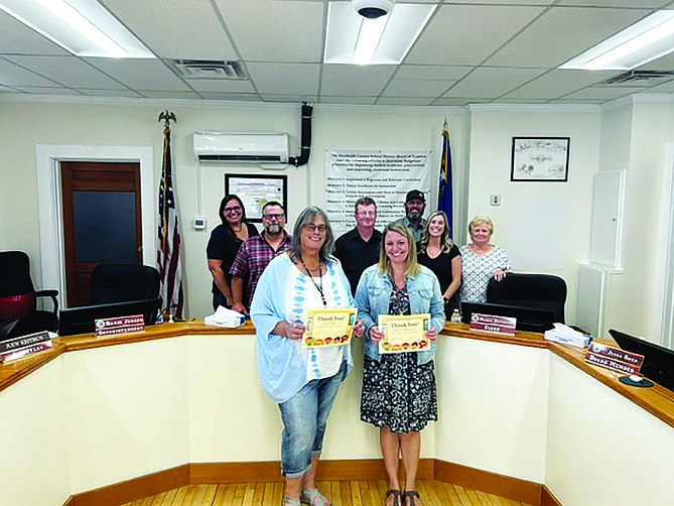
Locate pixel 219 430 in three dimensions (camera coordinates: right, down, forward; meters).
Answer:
(-0.62, 0.93, 2.40)

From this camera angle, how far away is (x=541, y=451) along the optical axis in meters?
2.26

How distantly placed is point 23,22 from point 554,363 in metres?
3.22

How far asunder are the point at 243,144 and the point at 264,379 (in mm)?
2794

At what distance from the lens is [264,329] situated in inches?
77.9

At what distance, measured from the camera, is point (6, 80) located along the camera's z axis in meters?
3.63

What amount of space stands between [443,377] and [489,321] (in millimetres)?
384

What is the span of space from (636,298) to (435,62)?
284cm

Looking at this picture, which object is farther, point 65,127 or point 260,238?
point 65,127

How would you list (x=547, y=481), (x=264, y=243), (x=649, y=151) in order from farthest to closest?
(x=649, y=151) > (x=264, y=243) > (x=547, y=481)

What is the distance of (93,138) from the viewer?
14.1ft

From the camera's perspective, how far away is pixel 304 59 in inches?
118

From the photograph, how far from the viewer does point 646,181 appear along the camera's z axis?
4.00m

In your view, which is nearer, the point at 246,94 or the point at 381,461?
the point at 381,461

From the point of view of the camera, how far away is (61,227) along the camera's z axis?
14.5ft

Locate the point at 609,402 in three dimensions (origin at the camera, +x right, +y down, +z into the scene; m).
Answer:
(1.04, 0.57, 1.76)

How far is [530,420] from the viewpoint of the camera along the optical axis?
2269 millimetres

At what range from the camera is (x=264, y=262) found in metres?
2.82

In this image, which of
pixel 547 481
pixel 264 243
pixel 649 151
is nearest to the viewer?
pixel 547 481

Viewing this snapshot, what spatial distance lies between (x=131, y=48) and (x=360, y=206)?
175 centimetres

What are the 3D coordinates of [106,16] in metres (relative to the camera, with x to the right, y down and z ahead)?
(-1.22, -1.25, 2.44)

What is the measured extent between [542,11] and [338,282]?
163cm

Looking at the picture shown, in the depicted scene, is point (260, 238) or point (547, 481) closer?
point (547, 481)
